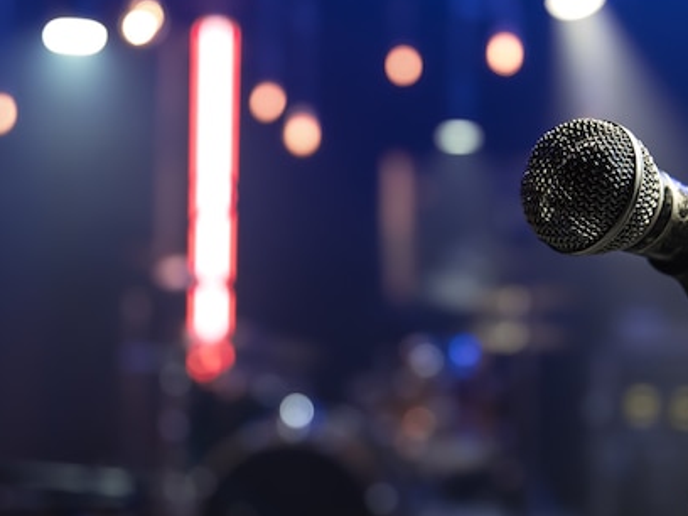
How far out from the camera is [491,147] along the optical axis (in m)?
2.82

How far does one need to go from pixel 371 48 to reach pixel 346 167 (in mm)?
412

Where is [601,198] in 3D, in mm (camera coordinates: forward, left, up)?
(855, -254, 59)

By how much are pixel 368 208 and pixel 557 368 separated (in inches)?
33.3

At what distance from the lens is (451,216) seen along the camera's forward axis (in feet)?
9.75

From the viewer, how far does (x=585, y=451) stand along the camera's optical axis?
9.32 feet

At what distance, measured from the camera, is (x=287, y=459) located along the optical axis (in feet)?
9.15

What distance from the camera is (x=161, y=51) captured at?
3000 millimetres

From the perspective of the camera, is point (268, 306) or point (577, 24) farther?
point (268, 306)

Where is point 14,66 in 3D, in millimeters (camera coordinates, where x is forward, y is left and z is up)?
(2882, 1029, 599)

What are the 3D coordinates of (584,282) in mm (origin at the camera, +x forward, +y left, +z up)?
(2838, -787, -80)

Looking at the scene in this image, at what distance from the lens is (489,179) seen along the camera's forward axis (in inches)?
113

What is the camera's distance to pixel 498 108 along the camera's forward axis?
2.77 metres

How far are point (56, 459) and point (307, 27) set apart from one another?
167cm

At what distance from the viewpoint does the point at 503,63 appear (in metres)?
2.76

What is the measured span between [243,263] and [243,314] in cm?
17

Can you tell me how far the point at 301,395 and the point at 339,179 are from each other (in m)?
0.74

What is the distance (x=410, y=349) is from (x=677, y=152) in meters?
1.08

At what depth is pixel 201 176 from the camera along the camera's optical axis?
2954 mm
